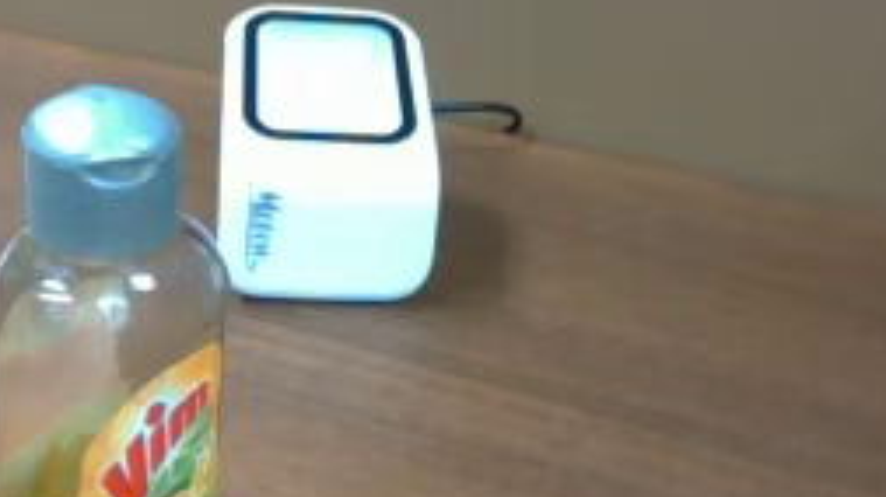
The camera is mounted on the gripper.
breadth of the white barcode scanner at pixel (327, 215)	0.087 m
